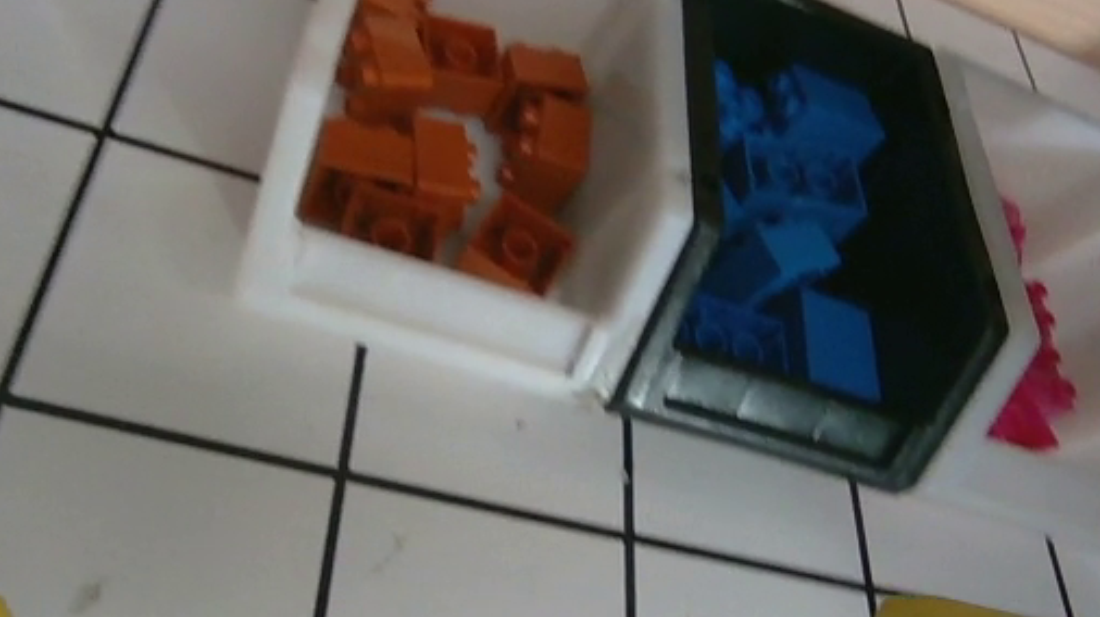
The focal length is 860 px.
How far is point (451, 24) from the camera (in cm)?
33.6
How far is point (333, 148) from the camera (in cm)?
27.6
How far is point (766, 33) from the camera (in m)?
0.342
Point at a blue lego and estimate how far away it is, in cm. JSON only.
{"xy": [772, 257], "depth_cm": 30.0}
